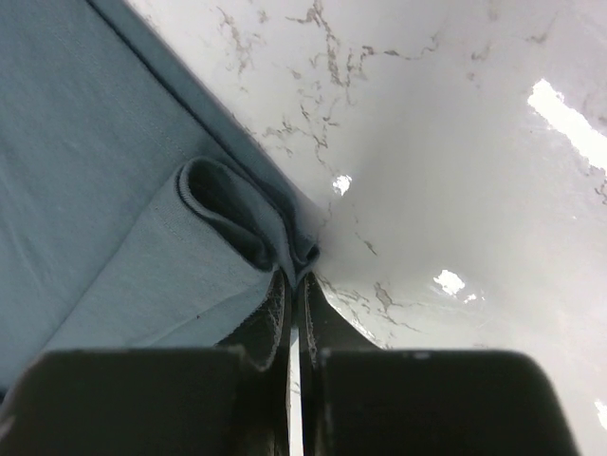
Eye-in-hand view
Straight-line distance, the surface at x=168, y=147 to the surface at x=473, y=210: 0.117 meters.
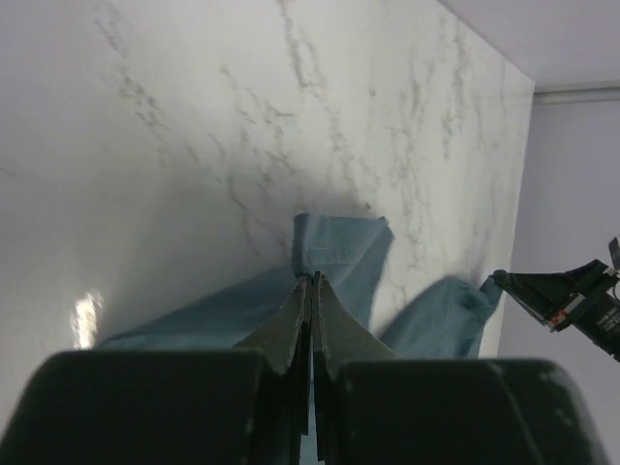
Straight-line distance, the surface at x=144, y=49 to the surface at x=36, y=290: 0.099 meters.
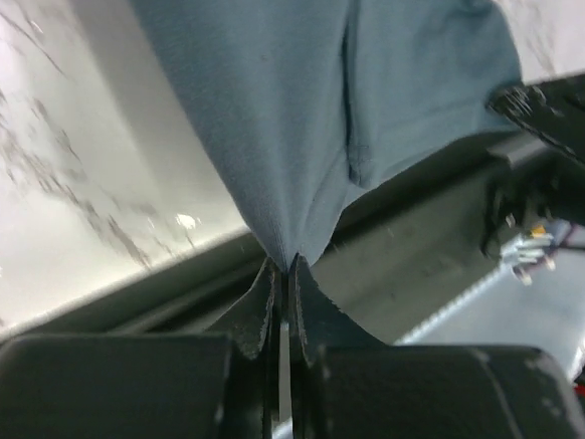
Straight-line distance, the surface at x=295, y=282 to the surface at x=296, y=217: 0.037 meters.
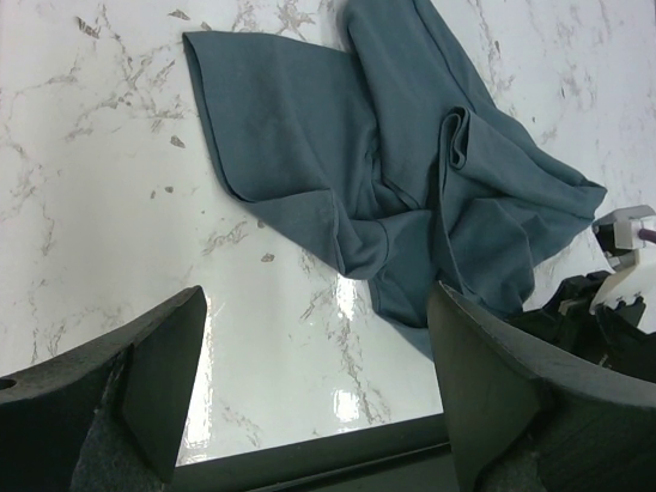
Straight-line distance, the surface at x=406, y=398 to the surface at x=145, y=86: 0.326 meters.
